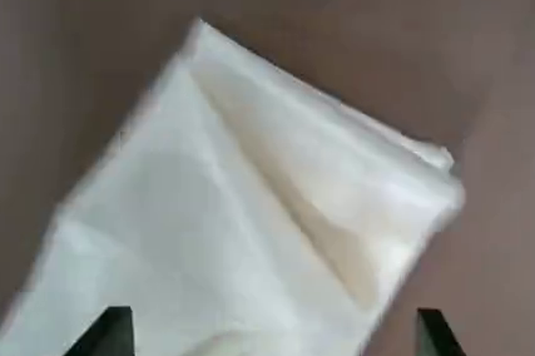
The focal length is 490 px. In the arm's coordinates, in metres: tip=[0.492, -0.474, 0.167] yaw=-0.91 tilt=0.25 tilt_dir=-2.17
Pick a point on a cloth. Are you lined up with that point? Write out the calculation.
Cloth: at (254, 214)
Spot straight below the gripper: (273, 157)
Gap right in the picture ≈ -0.013 m
Gap up in the picture ≈ -0.038 m
Picture right, in the arm's axes = (cos(yaw), sin(yaw)) = (cos(-0.91), sin(-0.91)) = (0.614, -0.790)
Picture up, in the arm's axes = (-sin(yaw), cos(yaw)) = (0.790, 0.614)
Move = gap right × picture right + gap up × picture up = -0.013 × (0.614, -0.790) + (-0.038) × (0.790, 0.614) = (-0.038, -0.013) m
Goal = tip + move = (0.492, -0.474) + (-0.038, -0.013) = (0.454, -0.487) m
Length of the move = √((-0.038)² + (-0.013)²) = 0.040 m
Lined up (within 0.02 m)? 0.040 ≥ 0.02, so no
